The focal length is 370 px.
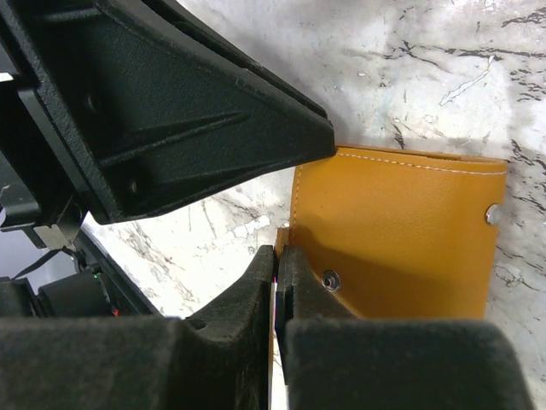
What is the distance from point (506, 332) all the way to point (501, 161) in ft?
0.200

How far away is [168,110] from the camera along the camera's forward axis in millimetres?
118

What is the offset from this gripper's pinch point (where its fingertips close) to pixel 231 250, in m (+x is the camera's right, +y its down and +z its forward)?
(-0.029, 0.009, 0.086)

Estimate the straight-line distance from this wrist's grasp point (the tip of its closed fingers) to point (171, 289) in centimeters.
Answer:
20.0

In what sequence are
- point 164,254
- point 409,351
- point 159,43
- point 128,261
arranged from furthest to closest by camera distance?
point 128,261 > point 164,254 > point 159,43 > point 409,351

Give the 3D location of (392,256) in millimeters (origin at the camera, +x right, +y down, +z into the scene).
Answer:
(40, 17, 120)

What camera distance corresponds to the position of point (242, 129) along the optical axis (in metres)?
0.125

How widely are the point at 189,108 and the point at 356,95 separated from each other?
0.063 metres

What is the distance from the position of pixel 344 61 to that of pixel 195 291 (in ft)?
0.689

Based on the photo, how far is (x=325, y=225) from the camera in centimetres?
13.8

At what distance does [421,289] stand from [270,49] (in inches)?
4.70

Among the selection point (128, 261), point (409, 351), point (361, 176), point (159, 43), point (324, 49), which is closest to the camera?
point (409, 351)

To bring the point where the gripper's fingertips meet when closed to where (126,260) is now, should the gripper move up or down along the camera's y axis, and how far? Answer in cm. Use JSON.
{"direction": "down", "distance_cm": 3.6}

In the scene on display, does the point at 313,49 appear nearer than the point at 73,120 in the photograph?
No

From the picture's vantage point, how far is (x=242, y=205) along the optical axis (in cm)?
21.3

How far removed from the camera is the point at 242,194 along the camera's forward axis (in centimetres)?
21.1

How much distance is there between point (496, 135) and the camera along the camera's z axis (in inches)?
4.26

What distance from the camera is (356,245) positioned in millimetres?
129

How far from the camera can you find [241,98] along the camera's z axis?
0.118 m

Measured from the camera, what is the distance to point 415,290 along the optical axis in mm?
117

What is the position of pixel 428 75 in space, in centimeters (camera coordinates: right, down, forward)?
(5.1, -4.3, 11.8)

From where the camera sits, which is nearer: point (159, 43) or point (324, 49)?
point (159, 43)

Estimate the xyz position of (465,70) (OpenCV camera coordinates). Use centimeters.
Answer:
(6.0, -4.2, 11.0)

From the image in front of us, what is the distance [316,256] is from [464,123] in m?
0.070

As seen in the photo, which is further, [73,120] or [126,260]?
[126,260]

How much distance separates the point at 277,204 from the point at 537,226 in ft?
0.379

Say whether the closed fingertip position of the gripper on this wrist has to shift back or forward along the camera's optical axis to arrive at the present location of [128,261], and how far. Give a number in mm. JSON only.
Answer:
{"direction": "forward", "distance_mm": 233}
